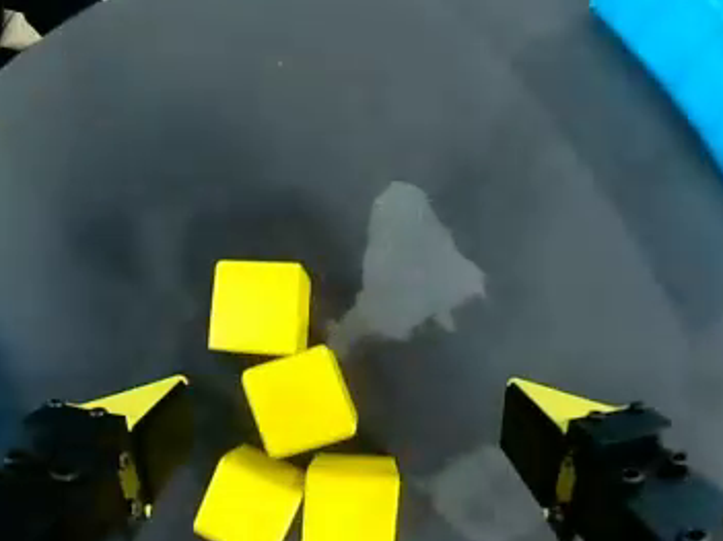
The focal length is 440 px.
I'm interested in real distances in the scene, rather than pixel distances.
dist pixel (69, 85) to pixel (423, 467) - 274 mm.
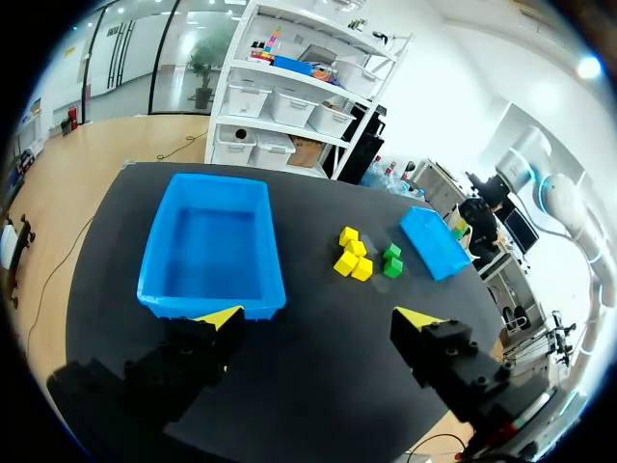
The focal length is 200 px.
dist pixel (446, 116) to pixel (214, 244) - 2999 mm.
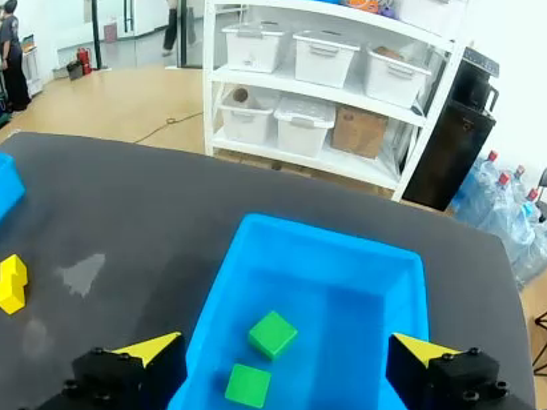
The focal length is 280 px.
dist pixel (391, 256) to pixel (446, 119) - 1263 mm.
